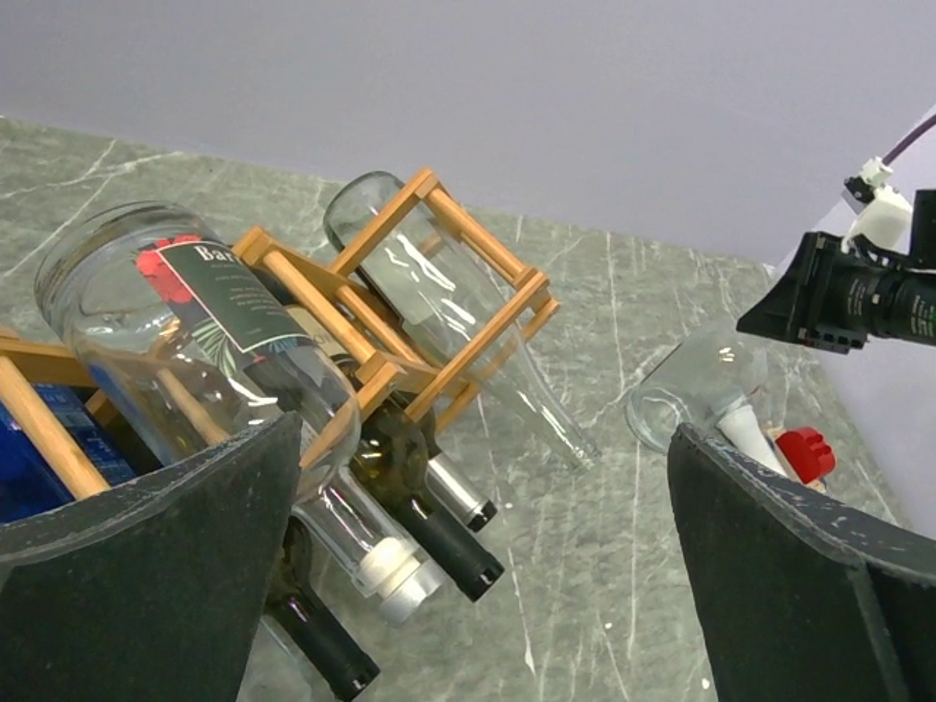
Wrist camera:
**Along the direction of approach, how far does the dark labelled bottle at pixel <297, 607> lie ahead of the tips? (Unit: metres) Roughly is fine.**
0.05

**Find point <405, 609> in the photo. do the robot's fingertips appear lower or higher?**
higher

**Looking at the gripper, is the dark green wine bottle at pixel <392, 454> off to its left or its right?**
left

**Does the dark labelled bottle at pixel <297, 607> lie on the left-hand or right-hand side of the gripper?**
left

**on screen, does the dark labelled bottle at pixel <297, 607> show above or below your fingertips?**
below

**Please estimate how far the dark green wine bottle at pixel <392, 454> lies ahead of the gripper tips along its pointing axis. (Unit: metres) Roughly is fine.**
0.13

